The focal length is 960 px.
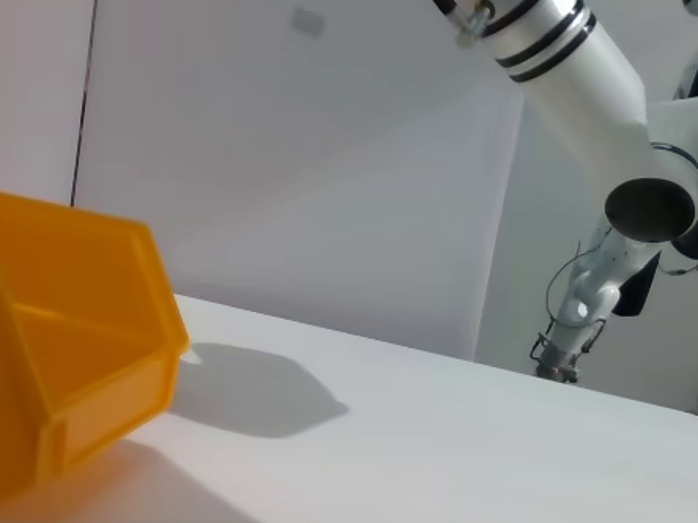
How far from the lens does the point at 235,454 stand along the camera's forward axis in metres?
0.542

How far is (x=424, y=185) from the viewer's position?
86.9 cm

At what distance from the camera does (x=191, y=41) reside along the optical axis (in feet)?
2.840

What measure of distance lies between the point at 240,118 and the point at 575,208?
1.748 metres

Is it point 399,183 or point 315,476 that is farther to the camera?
point 399,183

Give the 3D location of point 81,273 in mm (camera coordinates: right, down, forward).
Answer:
(-147, 6, 523)

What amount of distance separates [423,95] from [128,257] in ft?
1.359

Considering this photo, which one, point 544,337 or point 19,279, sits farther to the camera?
point 544,337

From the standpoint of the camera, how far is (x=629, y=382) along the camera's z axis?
8.141 feet

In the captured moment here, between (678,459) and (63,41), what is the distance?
0.595 meters

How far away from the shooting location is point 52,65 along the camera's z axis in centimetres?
81.9

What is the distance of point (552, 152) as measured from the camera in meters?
2.473

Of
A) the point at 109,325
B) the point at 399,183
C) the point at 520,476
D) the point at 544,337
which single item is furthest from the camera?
the point at 544,337

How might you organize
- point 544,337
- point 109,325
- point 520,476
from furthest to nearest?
point 544,337 > point 520,476 > point 109,325

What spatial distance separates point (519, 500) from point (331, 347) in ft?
0.892

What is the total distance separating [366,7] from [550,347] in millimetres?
1193

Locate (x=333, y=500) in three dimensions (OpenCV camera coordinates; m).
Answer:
(-0.008, 0.125, 0.507)

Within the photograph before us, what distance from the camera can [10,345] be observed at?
39.4 cm

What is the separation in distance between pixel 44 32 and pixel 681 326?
2002 millimetres

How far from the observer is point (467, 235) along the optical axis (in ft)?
2.870

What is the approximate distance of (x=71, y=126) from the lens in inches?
34.34

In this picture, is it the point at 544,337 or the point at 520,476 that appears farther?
the point at 544,337

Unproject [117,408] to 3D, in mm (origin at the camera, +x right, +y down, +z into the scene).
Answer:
(-110, 70, 457)
